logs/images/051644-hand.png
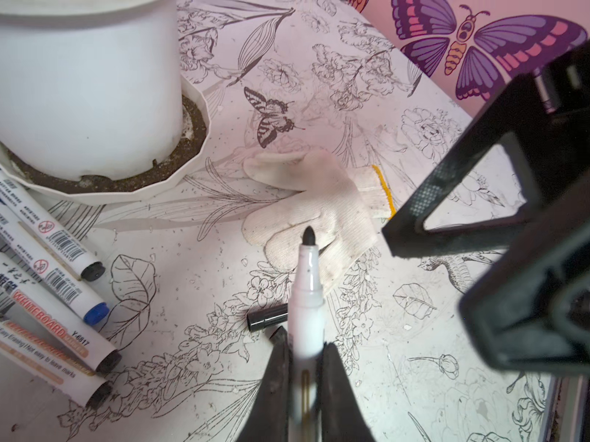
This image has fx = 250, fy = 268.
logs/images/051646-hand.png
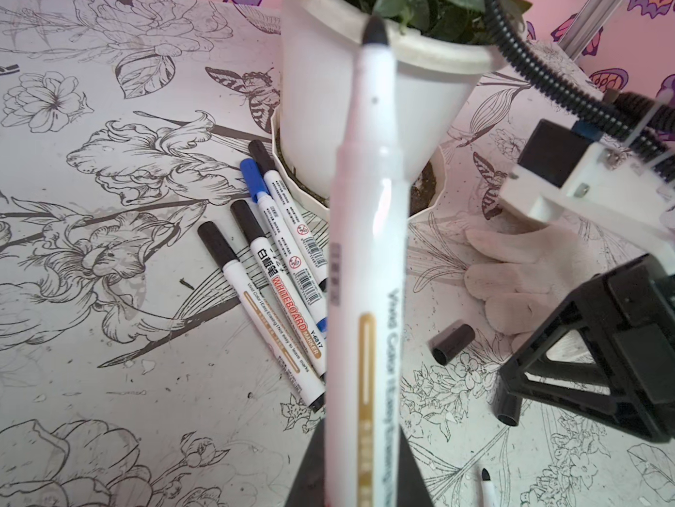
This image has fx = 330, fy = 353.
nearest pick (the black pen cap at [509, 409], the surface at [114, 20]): black pen cap at [509, 409]
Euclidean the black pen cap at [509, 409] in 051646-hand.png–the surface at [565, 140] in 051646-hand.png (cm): 16.0
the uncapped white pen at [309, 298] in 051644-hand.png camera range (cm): 8.5
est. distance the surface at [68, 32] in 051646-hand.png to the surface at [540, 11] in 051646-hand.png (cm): 66.8
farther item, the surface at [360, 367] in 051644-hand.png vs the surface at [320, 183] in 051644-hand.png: surface at [320, 183] in 051644-hand.png
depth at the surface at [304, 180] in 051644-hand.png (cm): 25.5
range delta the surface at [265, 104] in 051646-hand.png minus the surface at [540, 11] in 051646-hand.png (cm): -22.0
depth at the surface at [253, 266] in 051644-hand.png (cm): 21.9
